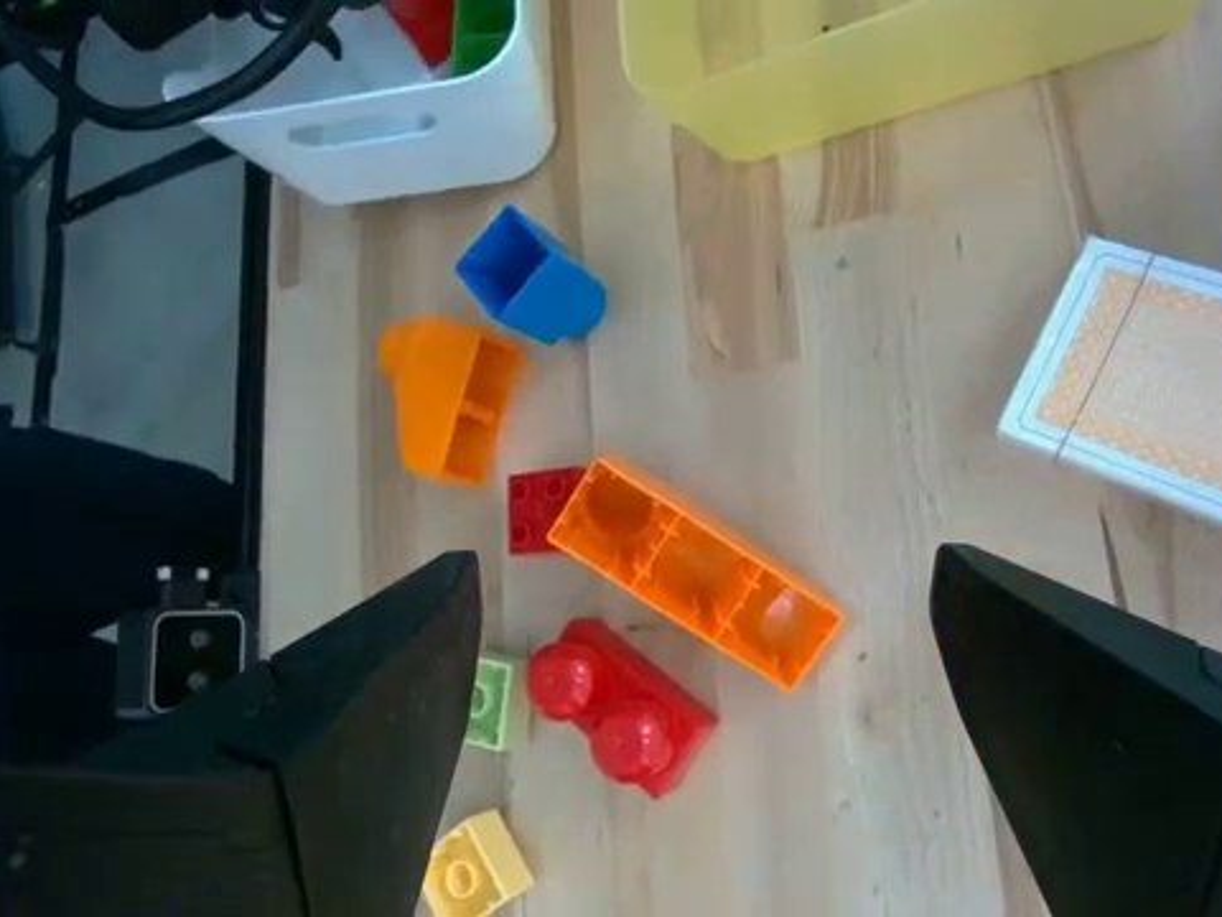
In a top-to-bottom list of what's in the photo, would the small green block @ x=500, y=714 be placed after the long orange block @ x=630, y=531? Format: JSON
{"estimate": "yes"}
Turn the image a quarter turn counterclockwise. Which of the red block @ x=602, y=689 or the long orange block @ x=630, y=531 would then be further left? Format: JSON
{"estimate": "the long orange block"}
